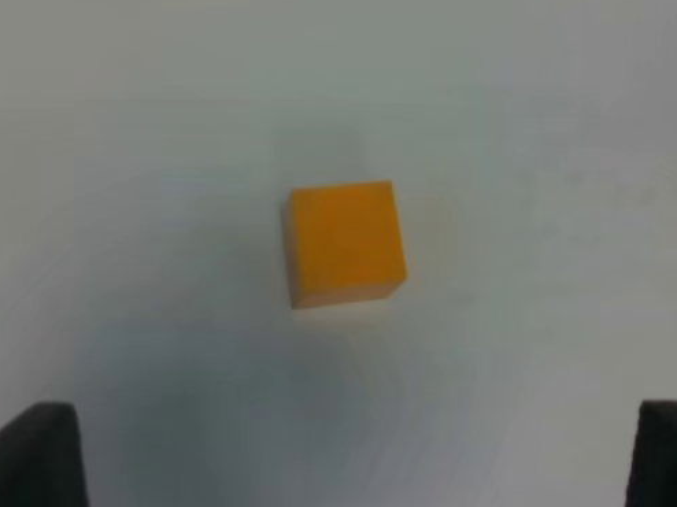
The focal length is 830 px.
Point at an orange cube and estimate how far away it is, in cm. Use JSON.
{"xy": [344, 252], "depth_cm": 30.7}
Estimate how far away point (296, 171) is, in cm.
35.4
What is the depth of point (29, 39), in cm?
35.4
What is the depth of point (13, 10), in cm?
35.6
